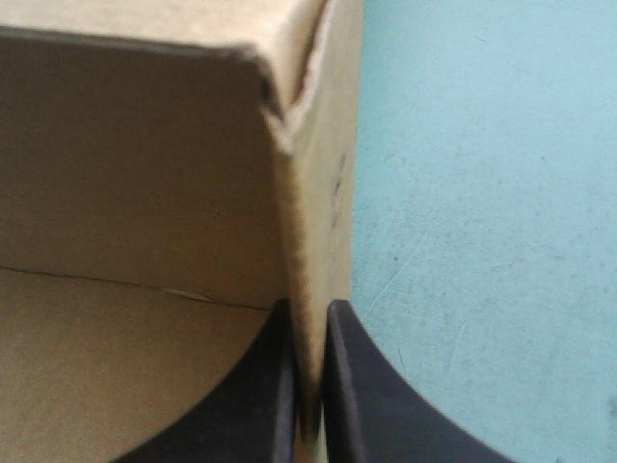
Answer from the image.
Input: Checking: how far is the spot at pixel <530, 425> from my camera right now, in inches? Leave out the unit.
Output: 8.5
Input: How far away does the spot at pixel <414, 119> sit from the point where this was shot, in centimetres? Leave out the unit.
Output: 32.4
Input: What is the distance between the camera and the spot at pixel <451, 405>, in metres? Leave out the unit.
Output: 0.223
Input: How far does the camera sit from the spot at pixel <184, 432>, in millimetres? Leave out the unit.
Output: 66
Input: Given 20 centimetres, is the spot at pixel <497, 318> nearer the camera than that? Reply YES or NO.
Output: NO
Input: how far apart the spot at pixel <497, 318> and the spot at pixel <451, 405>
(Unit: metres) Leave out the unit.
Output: 0.051
